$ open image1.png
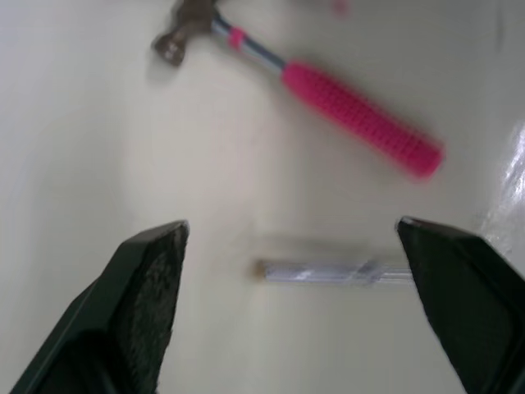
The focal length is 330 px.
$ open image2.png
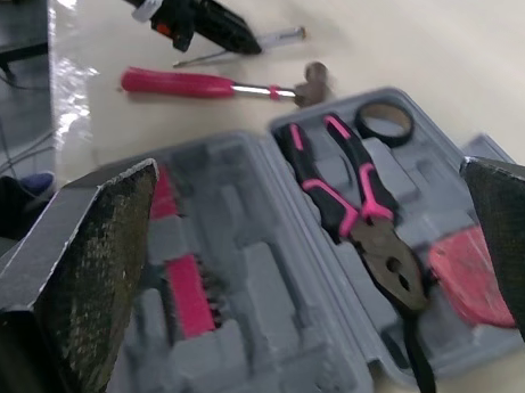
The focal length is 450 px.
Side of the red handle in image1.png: right.
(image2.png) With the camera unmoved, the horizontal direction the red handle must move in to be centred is right.
